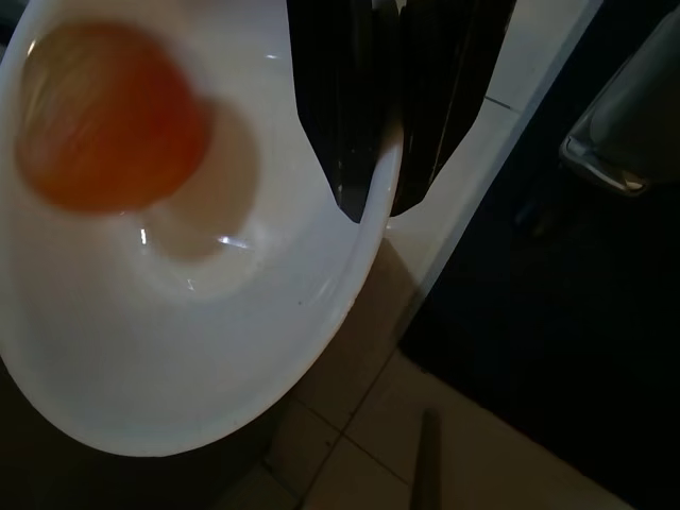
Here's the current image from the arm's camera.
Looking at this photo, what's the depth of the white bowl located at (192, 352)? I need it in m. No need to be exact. around 0.13 m
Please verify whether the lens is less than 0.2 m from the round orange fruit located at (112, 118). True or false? true
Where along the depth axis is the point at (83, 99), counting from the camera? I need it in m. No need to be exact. around 0.12 m
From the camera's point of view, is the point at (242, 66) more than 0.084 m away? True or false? true
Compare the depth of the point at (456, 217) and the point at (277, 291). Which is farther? the point at (456, 217)
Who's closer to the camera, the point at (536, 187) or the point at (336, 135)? the point at (336, 135)
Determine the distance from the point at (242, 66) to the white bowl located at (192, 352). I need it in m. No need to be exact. around 0.09 m
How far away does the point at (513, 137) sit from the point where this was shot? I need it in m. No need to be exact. around 0.53 m
